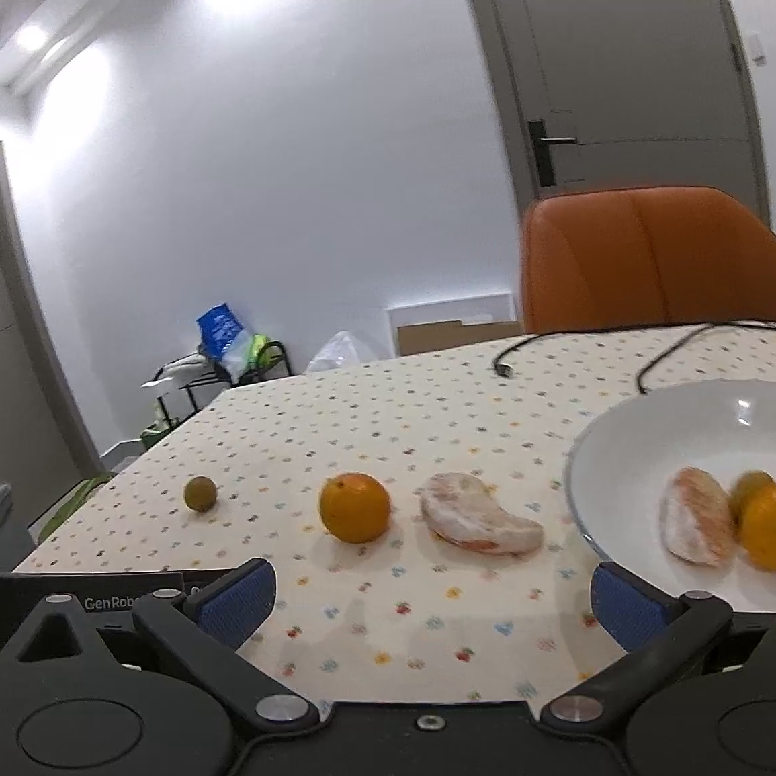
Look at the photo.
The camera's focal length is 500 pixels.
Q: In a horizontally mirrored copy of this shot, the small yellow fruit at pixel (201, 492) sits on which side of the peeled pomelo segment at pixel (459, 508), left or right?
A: right
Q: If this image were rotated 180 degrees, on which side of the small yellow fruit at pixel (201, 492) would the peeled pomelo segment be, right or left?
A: left
